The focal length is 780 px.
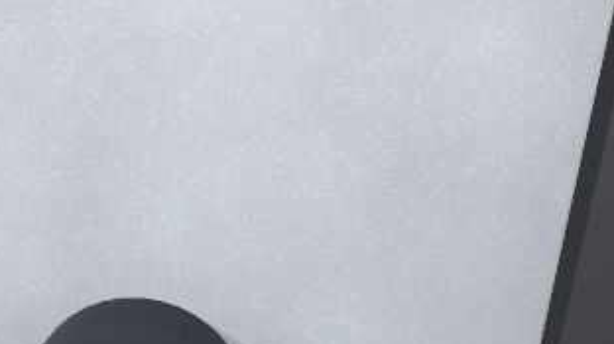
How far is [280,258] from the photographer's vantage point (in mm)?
286

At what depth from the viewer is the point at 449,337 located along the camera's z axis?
11.42 inches

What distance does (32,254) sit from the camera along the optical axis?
11.38 inches

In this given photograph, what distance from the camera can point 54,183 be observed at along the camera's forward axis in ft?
0.927

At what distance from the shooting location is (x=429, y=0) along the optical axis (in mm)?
263
